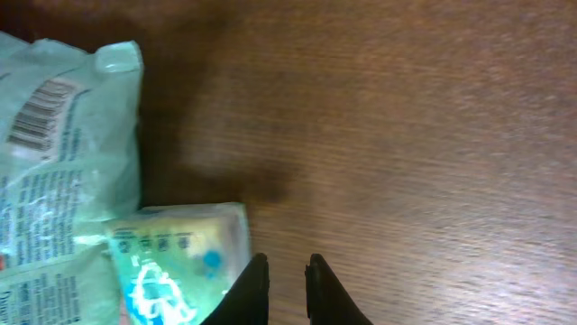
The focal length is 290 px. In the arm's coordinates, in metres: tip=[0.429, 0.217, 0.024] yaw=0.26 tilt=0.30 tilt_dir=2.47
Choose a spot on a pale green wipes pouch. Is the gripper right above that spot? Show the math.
Pale green wipes pouch: pixel (68, 88)
Where the gripper would land: (298, 231)
Gap right in the picture ≈ -0.075 m
Gap up in the picture ≈ 0.057 m
Picture right, in the arm's axes = (cos(yaw), sin(yaw)) = (cos(0.26), sin(0.26)) = (0.966, 0.257)
Picture up, in the arm's axes = (-sin(yaw), cos(yaw)) = (-0.257, 0.966)
Move = gap right * picture right + gap up * picture up = -0.075 * (0.966, 0.257) + 0.057 * (-0.257, 0.966) = (-0.087, 0.036) m
Target = tip + move = (0.429, 0.217) + (-0.087, 0.036) = (0.342, 0.253) m
Distance to move = sqrt((-0.087)^2 + 0.036^2) = 0.094 m
Lined up (within 0.02 m)? 0.094 >= 0.02, so no
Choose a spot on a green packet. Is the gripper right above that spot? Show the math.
Green packet: pixel (181, 252)
Where the gripper would land: (298, 231)
Gap right in the picture ≈ -0.036 m
Gap up in the picture ≈ 0.002 m
Picture right, in the arm's axes = (cos(yaw), sin(yaw)) = (cos(0.26), sin(0.26)) = (0.966, 0.257)
Picture up, in the arm's axes = (-sin(yaw), cos(yaw)) = (-0.257, 0.966)
Move = gap right * picture right + gap up * picture up = -0.036 * (0.966, 0.257) + 0.002 * (-0.257, 0.966) = (-0.035, -0.007) m
Target = tip + move = (0.429, 0.217) + (-0.035, -0.007) = (0.394, 0.210) m
Distance to move = sqrt((-0.035)^2 + (-0.007)^2) = 0.036 m
Lined up (within 0.02 m)? 0.036 >= 0.02, so no
